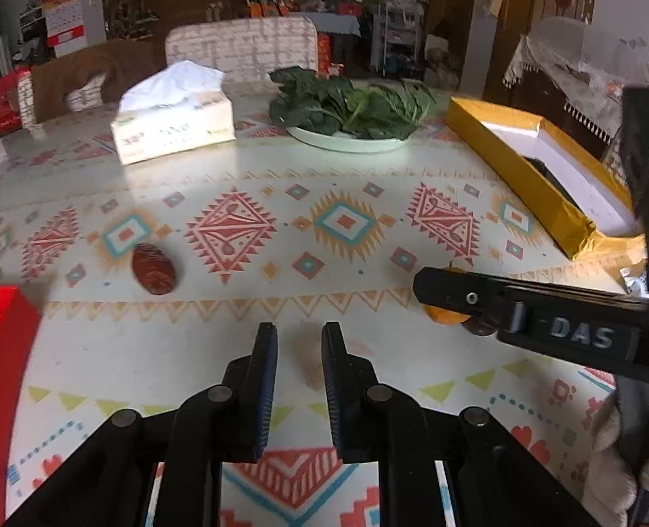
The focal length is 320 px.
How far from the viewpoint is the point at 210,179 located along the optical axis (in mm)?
284

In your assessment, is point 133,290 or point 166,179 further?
point 166,179

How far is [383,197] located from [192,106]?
0.224 metres

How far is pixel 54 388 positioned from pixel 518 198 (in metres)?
0.449

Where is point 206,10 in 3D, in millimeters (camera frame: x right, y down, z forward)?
(-1228, -2747, 2442)

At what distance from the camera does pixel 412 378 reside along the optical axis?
16.6 cm

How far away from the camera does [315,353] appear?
0.570 ft

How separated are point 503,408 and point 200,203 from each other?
277mm

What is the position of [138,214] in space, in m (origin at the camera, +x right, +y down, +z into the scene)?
(-0.164, -0.043, 0.244)

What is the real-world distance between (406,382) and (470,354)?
0.156 feet

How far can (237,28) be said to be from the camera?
2.061 ft

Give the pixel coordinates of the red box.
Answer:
(17, 350)

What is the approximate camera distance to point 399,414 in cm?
7.1

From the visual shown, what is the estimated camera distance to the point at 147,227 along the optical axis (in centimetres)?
23.3

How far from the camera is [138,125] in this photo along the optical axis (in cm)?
27.0

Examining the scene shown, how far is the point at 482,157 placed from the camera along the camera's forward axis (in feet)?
1.194

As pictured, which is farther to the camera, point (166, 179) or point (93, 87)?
point (93, 87)

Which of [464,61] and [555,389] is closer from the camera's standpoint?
[555,389]

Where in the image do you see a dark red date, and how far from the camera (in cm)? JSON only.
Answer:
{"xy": [154, 269], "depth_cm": 17.8}
